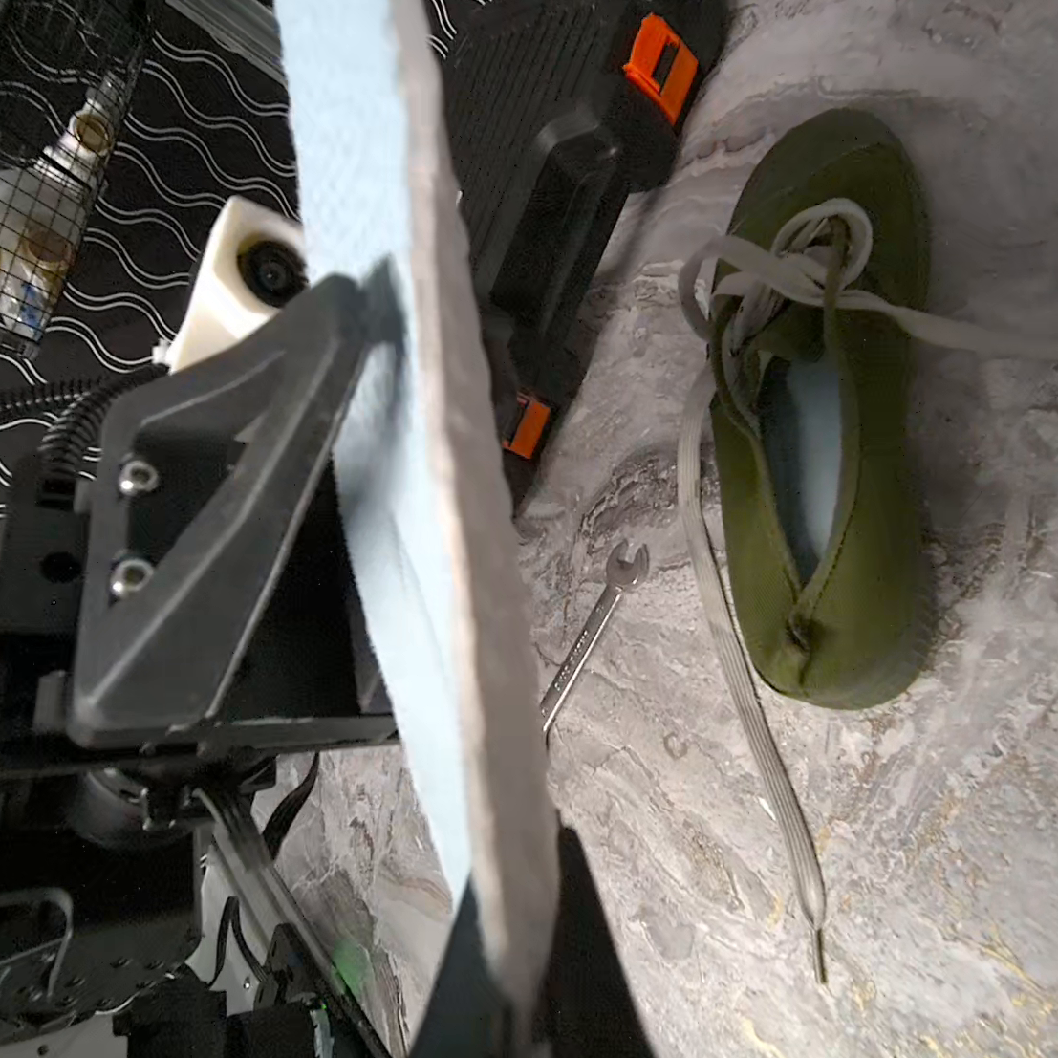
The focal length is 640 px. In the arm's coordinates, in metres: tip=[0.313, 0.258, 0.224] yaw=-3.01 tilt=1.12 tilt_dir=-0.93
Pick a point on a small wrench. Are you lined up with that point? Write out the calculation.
Small wrench: at (594, 627)
Where the gripper would land if lowered vertically: (960, 849)
Error right in the picture: about -0.164 m
Error up in the picture: about 0.105 m
Picture right, in the arm's axes = (cos(yaw), sin(yaw)) = (cos(-3.01), sin(-3.01)) = (-0.991, -0.131)
Picture up, in the arm's axes = (-sin(yaw), cos(yaw)) = (0.131, -0.991)
Move = error right * picture right + error up * picture up = -0.164 * (-0.991, -0.131) + 0.105 * (0.131, -0.991) = (0.176, -0.083) m
Target = tip + move = (0.313, 0.258) + (0.176, -0.083) = (0.489, 0.175) m
Length of the move = sqrt(0.176^2 + (-0.083)^2) = 0.195 m
Lined up (within 0.02 m)? 0.195 >= 0.02, so no
